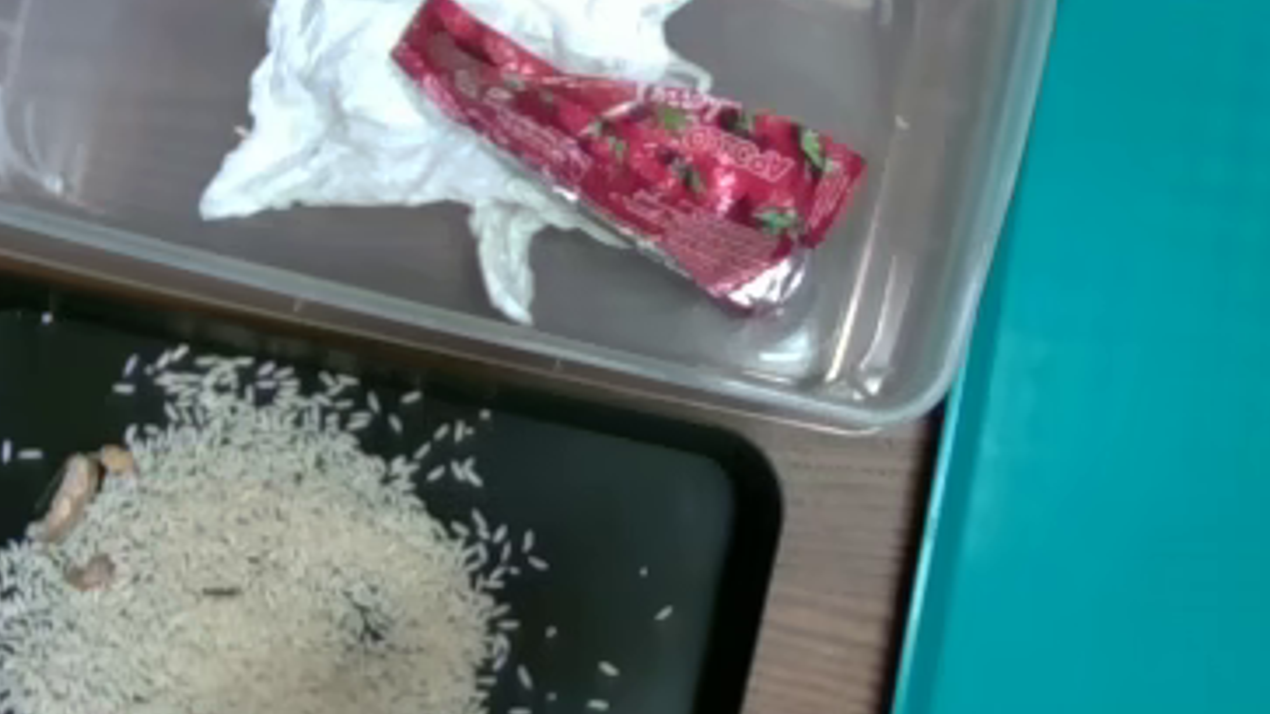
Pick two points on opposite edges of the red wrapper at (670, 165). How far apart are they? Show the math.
Real size ≈ 13.2 cm
Opposite edges: (407, 34), (820, 240)
Size in pixels = √((820 - 407)² + (240 - 34)²) = 462 px
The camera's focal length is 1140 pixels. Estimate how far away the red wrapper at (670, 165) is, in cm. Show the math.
Depth = focal length · real size / size in pixels = 1140 · 13.2 / 462 = 32.6 cm
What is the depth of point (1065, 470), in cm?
38.8
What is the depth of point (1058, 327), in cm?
38.8
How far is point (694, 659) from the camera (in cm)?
37.7
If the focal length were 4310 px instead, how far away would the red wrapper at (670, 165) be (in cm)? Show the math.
Depth = focal length · real size / size in pixels = 4310 · 13.2 / 462 = 123.1 cm
